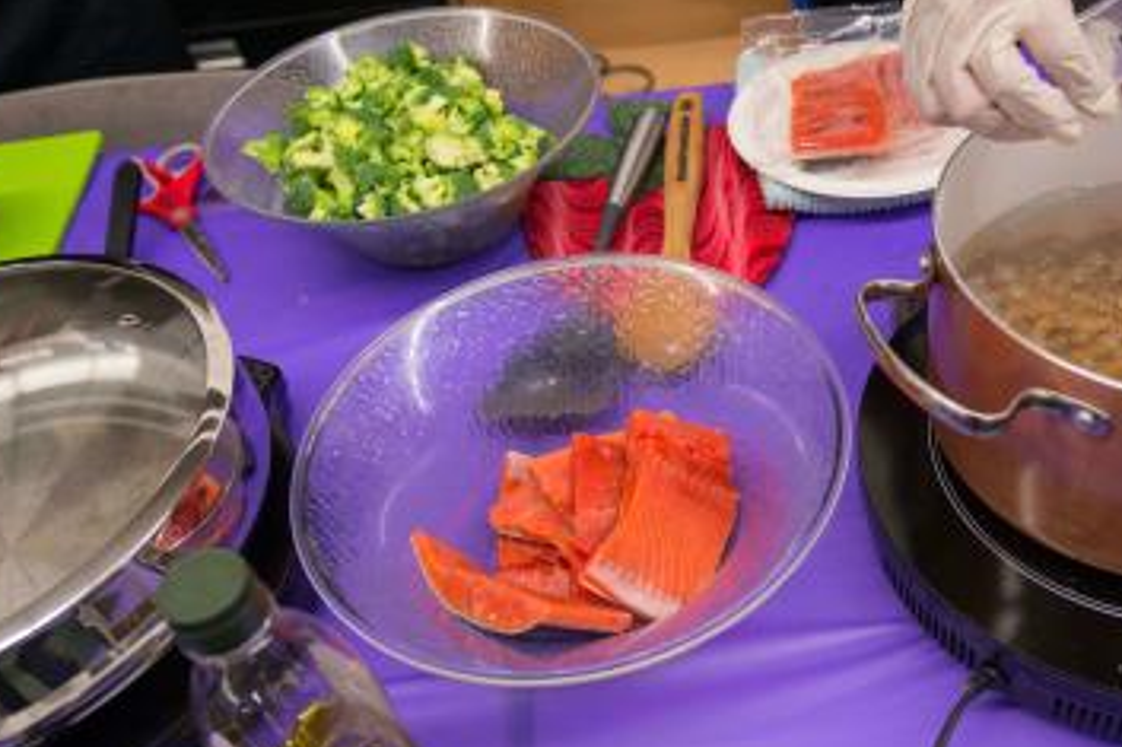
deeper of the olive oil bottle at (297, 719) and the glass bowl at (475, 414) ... the glass bowl
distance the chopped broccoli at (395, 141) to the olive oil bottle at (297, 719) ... 16.2 inches
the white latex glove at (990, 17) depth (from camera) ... 27.1 inches
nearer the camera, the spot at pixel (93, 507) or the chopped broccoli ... the spot at pixel (93, 507)
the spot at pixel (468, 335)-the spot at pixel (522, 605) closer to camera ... the spot at pixel (522, 605)
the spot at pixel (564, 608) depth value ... 25.1 inches
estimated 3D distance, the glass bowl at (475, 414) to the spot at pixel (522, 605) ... 5.5 inches
